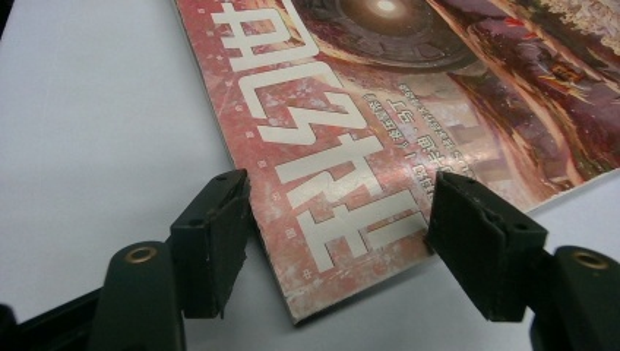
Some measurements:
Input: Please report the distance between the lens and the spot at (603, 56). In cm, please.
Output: Approximately 16.5 centimeters
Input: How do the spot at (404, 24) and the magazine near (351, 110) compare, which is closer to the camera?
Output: The magazine near (351, 110)
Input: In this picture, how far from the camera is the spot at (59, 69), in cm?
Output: Approximately 13.2 centimeters
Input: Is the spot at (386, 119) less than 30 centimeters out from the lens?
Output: Yes
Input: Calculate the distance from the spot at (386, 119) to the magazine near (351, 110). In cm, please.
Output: Approximately 1.5 centimeters
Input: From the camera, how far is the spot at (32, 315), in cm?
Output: Approximately 8.9 centimeters
